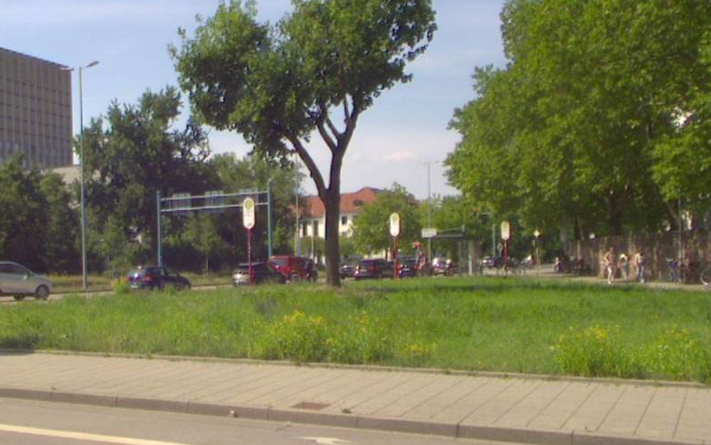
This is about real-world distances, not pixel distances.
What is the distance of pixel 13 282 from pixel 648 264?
31.1 metres

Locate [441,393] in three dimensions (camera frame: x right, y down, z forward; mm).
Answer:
(940, 1869, 10364)

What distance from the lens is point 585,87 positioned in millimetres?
40011

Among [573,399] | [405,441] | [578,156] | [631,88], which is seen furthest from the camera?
[578,156]

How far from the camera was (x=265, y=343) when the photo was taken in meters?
12.8

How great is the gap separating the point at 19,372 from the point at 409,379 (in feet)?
17.8

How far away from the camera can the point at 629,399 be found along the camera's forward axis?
397 inches

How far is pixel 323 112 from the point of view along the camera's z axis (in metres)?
30.4

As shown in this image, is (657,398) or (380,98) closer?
(657,398)

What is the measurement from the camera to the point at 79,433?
8.27 metres

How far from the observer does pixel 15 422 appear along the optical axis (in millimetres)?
8832

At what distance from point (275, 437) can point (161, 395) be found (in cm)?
229

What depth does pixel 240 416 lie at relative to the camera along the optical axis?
31.0 feet

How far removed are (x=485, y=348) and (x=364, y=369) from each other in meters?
2.30

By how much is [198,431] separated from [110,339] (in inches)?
239

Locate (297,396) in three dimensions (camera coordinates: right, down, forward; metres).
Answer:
(-0.67, 1.91, 10.09)

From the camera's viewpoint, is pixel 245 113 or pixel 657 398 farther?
pixel 245 113

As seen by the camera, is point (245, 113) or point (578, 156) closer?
point (245, 113)

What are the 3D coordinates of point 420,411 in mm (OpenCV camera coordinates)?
(646, 1871, 9360)

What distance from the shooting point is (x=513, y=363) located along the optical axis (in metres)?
12.0

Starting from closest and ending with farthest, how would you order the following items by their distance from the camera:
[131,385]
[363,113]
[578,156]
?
[131,385] → [363,113] → [578,156]

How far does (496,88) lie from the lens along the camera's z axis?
1956 inches

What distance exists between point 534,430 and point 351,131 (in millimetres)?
21930
